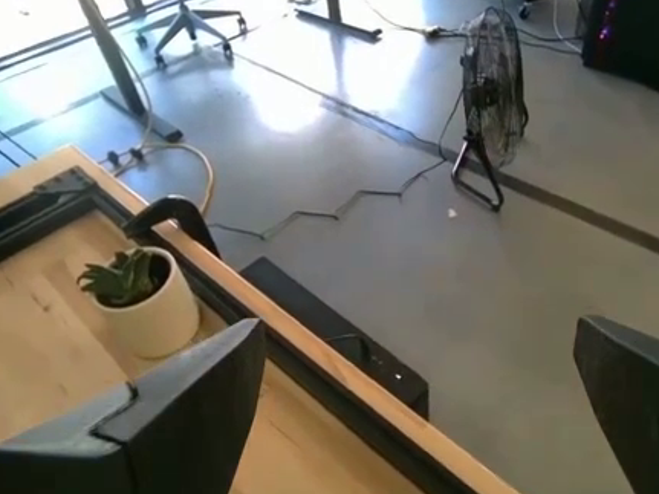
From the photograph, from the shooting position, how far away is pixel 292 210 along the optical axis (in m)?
1.965

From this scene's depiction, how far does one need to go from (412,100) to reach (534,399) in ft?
5.355

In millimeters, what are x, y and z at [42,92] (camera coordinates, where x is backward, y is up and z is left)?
(-2986, 878, 1624)

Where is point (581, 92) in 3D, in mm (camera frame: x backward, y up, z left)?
(-2289, 753, -1226)

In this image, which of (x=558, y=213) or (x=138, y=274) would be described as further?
(x=558, y=213)

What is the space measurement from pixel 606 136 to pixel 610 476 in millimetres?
1471

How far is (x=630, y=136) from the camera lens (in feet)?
6.554

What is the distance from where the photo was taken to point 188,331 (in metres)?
0.481

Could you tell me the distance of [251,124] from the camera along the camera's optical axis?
2459 mm

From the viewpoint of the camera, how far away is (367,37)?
9.910ft

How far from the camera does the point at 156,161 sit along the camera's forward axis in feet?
7.657

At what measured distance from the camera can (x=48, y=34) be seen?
3.426 meters

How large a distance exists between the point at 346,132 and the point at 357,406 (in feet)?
6.621

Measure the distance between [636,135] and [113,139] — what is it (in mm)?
2406

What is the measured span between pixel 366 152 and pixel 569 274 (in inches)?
39.96

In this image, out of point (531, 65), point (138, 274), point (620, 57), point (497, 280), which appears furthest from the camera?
point (531, 65)

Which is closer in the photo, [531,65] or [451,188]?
[451,188]

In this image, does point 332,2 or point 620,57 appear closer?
point 620,57

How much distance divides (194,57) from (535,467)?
2.902 meters

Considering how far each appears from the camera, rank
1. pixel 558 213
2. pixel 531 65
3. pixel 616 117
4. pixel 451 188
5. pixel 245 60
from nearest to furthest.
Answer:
pixel 558 213 → pixel 451 188 → pixel 616 117 → pixel 531 65 → pixel 245 60

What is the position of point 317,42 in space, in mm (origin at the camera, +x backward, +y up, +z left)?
(-3051, 1252, 69)

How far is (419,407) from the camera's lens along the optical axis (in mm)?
798

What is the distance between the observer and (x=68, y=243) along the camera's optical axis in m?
0.618
